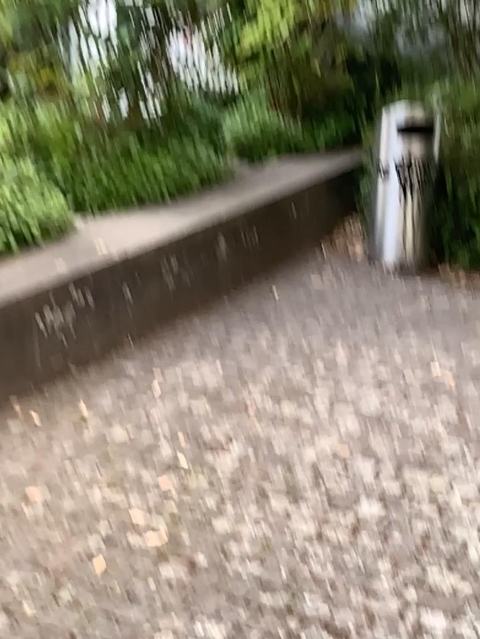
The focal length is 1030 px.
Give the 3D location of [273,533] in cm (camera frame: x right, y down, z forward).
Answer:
(10, 61, 291)

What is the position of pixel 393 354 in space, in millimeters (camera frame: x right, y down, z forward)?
(668, 152, 4433)

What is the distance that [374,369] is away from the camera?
4.26 metres

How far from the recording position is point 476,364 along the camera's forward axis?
4348 millimetres

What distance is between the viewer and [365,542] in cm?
286

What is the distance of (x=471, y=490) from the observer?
3202mm

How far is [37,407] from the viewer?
3770mm

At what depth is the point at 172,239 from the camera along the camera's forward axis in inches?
182

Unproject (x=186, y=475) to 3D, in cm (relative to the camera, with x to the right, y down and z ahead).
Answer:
(-17, 50, 328)

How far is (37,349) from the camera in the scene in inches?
160

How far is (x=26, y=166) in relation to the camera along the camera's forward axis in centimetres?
473

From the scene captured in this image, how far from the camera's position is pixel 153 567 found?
2.72m
